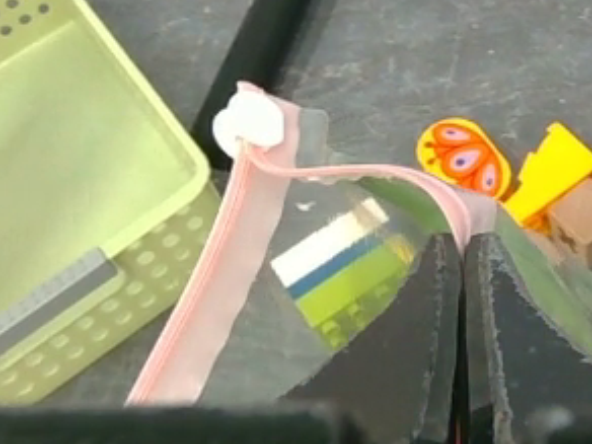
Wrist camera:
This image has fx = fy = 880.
What is the distance between the camera and pixel (507,307)? A rough figure will do. 0.10 m
What depth does the camera see pixel (550,191) at? A rough figure will do. 0.44 m
How much distance separates the camera from pixel (540,57)? A rough figure will do. 0.53 m
What's the camera's distance to pixel (505,88)? A rough figure will do. 0.53 m
